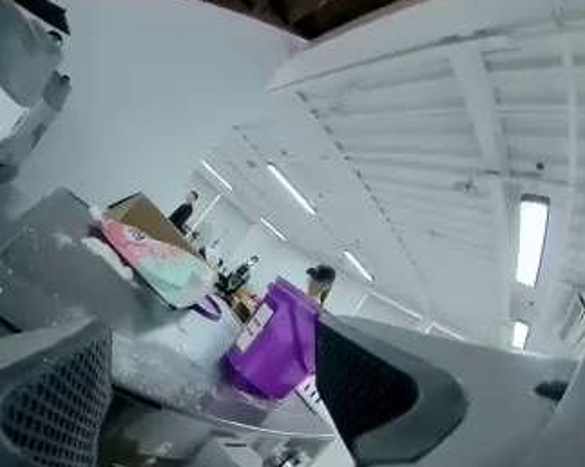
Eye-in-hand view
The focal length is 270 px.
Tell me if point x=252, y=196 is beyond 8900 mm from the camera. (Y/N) N
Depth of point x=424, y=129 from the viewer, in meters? approximately 1.955 m
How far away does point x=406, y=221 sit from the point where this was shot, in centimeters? approximately 334.8 cm
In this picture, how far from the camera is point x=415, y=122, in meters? approximately 1.942 m
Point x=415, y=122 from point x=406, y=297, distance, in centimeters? approximately 433.4 cm
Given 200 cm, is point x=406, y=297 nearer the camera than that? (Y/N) N
